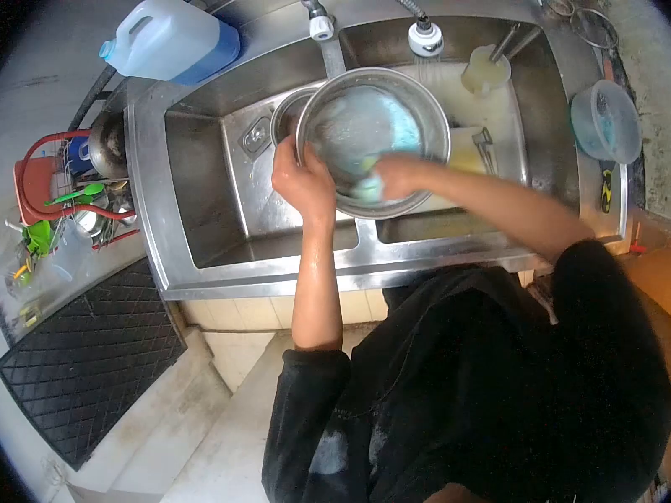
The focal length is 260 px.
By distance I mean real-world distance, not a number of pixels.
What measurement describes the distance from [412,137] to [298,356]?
439 mm

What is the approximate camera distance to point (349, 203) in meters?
0.41

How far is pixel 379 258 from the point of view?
0.54m

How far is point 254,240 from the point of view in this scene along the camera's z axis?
37.02 inches

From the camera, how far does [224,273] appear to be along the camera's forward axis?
0.67 m

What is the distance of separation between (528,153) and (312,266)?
752 mm

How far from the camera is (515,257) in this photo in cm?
44.9

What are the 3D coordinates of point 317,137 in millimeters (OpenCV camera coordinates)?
(-35, -215, 450)

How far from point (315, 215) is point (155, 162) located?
634 millimetres

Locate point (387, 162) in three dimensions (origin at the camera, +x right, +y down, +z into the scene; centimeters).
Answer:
(8.2, -14.5, 39.5)

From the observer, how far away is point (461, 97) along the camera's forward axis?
64.1 cm

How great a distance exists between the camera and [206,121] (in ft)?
2.37

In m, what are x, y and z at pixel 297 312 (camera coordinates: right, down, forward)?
(-0.057, 0.092, 0.380)

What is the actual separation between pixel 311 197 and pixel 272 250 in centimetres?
63.0

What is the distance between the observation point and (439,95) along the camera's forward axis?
2.196ft

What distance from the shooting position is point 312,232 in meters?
0.36
